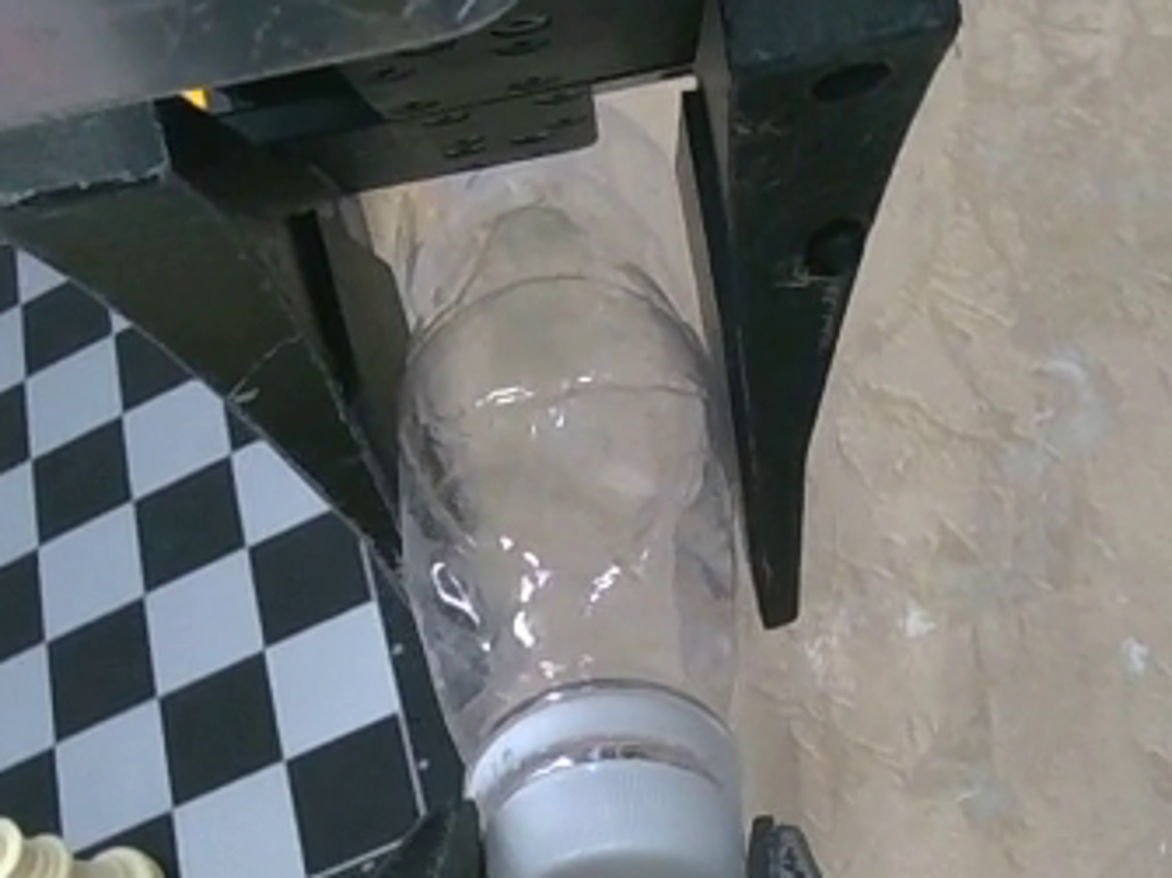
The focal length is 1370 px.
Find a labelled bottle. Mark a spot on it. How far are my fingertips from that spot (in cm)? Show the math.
Where the fingertips would meet: at (615, 859), depth ≈ 14.8 cm
Labelled bottle: at (572, 515), depth ≈ 16.5 cm
Forward = object depth - fingertip depth = 16.5 - 14.8 = 1.7 cm
Right of the fingertips ≈ -0.6 cm
Down from the fingertips ≈ -3.9 cm
Distance = √(forward² + right² + down²) = √(1.7² + (-0.6)² + (-3.9)²) = 4.3 cm
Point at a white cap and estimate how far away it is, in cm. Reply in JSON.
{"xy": [617, 851], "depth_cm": 13.6}
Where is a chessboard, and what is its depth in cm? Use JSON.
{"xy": [82, 620], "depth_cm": 40.8}
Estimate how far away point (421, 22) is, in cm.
8.2
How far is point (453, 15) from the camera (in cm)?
8.3
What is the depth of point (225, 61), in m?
0.08
